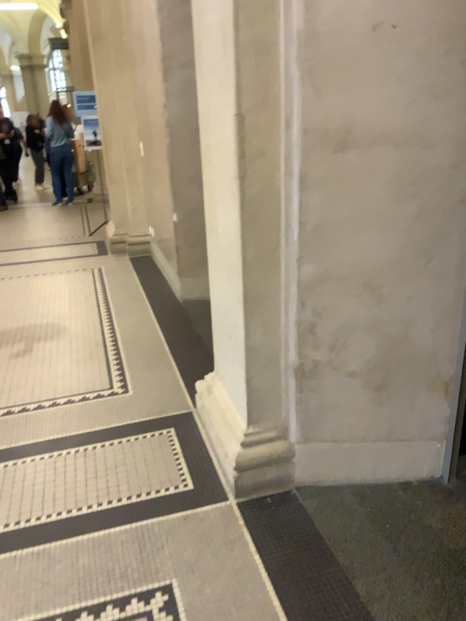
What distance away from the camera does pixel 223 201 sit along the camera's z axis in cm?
200

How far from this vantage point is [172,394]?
3018mm

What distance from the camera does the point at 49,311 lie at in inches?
173

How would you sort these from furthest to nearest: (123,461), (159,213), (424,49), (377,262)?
(159,213) > (123,461) > (377,262) > (424,49)

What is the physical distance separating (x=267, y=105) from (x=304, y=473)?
1461 mm

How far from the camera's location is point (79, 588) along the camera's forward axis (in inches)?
70.0

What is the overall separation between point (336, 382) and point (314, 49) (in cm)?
119

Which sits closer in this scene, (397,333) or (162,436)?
(397,333)

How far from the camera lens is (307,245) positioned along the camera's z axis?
1871 millimetres

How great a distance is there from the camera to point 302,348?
2.01 meters

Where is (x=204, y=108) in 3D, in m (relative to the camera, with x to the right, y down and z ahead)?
(-0.11, -0.78, 2.01)

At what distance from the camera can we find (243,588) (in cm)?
175

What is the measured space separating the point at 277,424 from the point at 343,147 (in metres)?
1.13

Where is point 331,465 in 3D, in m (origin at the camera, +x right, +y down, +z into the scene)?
(0.42, 0.66, 2.20)

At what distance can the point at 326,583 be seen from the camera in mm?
1756

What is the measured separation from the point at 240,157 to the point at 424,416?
49.7 inches

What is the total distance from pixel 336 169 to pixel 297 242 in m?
0.28

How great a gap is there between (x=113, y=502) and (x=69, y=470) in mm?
334

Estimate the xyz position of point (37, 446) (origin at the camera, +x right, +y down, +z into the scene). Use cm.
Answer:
(-96, 67, 257)

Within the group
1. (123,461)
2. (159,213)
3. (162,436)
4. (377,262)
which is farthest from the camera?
(159,213)

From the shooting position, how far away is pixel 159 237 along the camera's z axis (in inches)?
192

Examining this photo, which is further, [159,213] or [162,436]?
[159,213]
